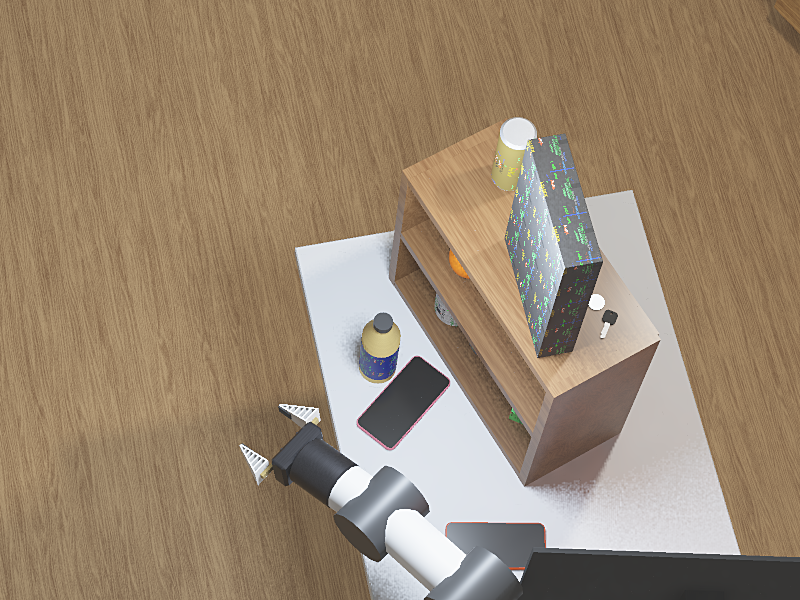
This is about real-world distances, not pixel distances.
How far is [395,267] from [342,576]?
0.848 metres

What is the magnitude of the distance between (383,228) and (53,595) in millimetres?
997

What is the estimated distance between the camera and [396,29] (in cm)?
448.8

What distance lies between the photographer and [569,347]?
296.7 centimetres

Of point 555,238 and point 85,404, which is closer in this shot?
point 555,238

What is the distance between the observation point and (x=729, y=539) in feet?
10.740

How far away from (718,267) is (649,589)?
1461mm

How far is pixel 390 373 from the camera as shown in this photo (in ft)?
10.917

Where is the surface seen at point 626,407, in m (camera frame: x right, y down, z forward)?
(0.347, 0.165, 3.222)

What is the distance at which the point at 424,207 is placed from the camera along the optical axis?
307.9 cm

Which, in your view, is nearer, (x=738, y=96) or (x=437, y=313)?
(x=437, y=313)

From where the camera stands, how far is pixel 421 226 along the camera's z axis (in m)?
3.252

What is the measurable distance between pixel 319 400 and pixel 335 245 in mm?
736

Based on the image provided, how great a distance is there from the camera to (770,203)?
171.88 inches

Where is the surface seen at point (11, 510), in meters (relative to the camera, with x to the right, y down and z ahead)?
(-0.737, 0.400, 3.991)

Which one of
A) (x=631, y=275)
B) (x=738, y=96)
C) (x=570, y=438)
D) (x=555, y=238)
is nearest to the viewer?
(x=555, y=238)

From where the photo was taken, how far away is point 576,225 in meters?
2.737
